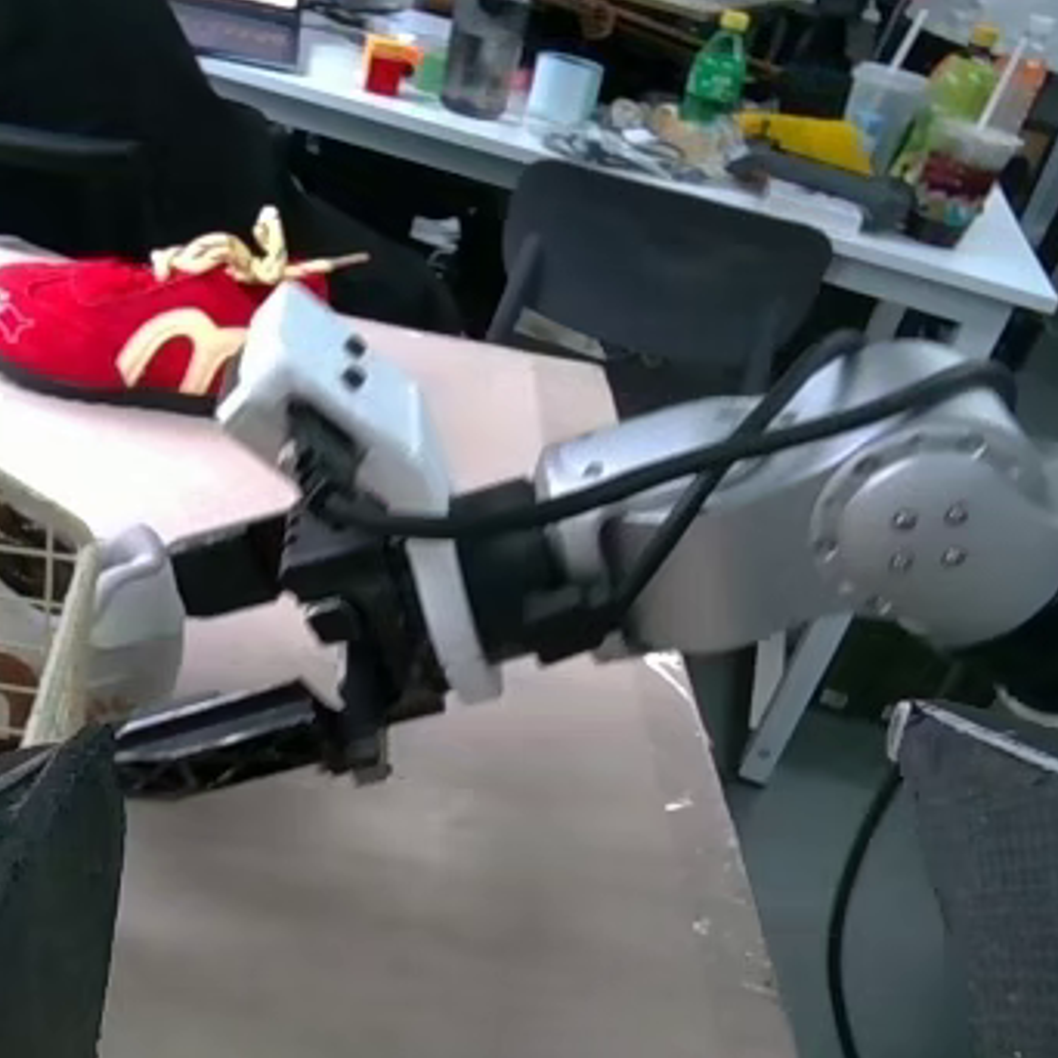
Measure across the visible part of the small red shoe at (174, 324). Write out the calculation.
Physical size: about 7.0 cm
Edges: (158, 251), (193, 411)
Size in the image = sqrt((193 - 158)^2 + (411 - 251)^2) = 164 px
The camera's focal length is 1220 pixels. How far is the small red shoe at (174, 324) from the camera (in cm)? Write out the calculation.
Distance = focal length * physical size / size in the image = 1220 * 7.0 / 164 = 52.1 cm
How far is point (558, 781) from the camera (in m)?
0.39
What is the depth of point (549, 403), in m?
0.66
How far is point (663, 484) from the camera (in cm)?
27.6
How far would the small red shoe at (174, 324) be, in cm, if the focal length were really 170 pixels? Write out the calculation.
Distance = focal length * physical size / size in the image = 170 * 7.0 / 164 = 7.3 cm
